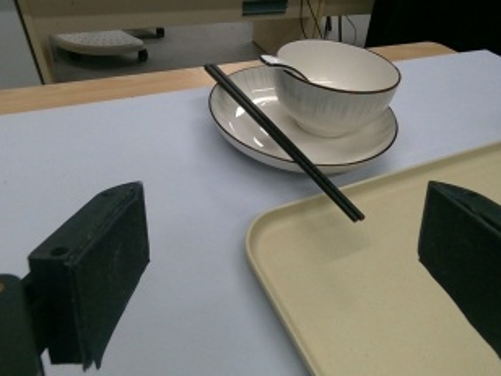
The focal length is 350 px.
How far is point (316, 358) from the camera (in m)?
0.193
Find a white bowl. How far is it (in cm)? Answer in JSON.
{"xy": [337, 103], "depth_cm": 28.8}
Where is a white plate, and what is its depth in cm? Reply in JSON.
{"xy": [339, 153], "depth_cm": 32.7}
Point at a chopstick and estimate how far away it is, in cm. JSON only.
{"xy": [311, 168], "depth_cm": 26.1}
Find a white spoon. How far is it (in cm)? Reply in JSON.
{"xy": [269, 61], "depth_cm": 27.1}
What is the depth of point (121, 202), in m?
0.084
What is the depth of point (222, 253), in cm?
24.2
